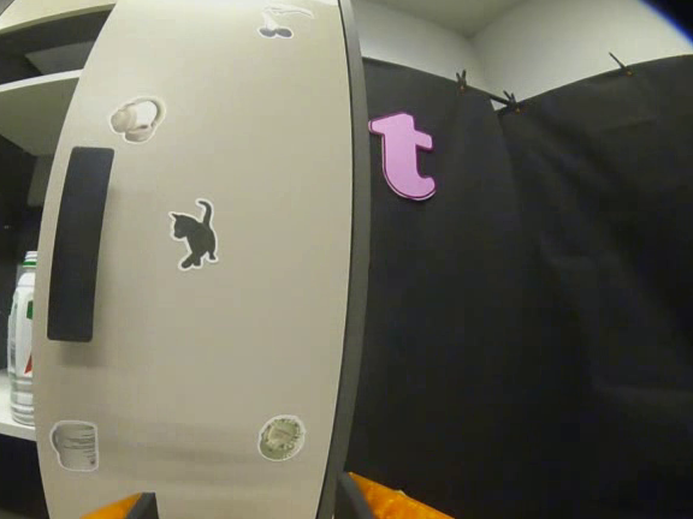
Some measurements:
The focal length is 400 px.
- the point at (503, 494) vs the point at (259, 460) closest: the point at (259, 460)
- farther one between the point at (114, 363) and the point at (272, 465): the point at (272, 465)
- closer: the point at (229, 203) or the point at (515, 197): the point at (229, 203)
- estimated depth of the point at (271, 279): 319 millimetres
